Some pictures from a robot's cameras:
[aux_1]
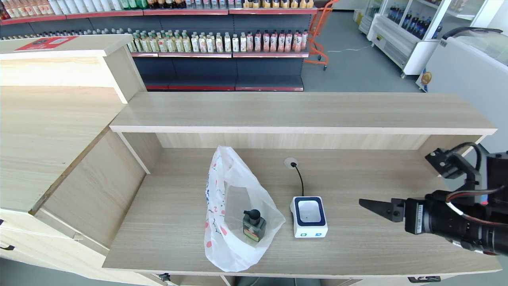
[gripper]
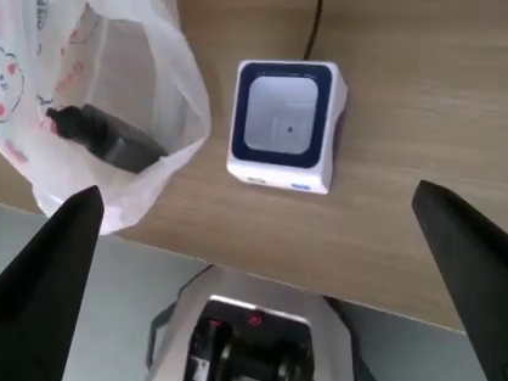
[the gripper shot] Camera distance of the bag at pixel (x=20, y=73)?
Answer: Roughly 40.2 centimetres
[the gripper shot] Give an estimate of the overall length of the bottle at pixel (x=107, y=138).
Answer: Roughly 11.2 centimetres
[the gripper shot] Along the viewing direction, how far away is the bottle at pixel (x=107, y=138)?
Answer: Roughly 38.3 centimetres
